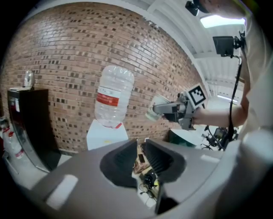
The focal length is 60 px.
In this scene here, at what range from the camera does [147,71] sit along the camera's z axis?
80.4 centimetres

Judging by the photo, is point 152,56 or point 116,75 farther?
point 152,56

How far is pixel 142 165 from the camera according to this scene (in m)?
0.719

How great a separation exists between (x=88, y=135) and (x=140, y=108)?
2.300 feet

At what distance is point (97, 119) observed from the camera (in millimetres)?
429

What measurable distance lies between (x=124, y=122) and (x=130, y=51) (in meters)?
0.925

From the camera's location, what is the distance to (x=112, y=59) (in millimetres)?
581

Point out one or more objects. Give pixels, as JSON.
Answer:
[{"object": "ceiling panel", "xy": [221, 20]}]

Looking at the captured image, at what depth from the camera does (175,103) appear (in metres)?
0.191

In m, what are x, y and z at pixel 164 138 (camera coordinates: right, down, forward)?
(0.657, 0.747, 1.507)

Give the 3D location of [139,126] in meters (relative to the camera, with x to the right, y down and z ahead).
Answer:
(0.008, 0.287, 1.027)

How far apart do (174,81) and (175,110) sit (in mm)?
1154

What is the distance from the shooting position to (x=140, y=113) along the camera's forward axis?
956 mm

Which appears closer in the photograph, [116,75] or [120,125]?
[116,75]

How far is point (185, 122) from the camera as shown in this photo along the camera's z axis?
0.197 m

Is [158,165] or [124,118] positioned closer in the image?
[158,165]

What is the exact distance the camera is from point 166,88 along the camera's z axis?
1.041 metres

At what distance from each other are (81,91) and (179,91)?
1.649 m
